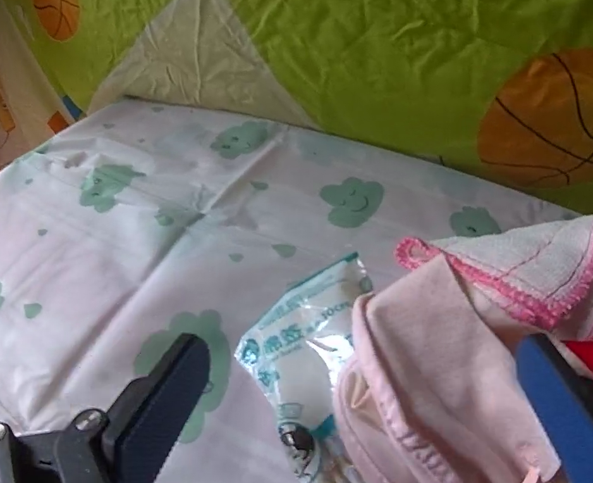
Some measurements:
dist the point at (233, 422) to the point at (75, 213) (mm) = 181
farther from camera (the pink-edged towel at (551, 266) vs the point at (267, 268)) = point at (267, 268)
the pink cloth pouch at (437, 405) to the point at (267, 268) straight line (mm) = 130
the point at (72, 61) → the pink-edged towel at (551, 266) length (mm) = 521
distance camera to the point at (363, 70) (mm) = 272
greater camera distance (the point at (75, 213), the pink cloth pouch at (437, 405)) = point at (75, 213)
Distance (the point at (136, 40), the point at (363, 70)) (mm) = 234
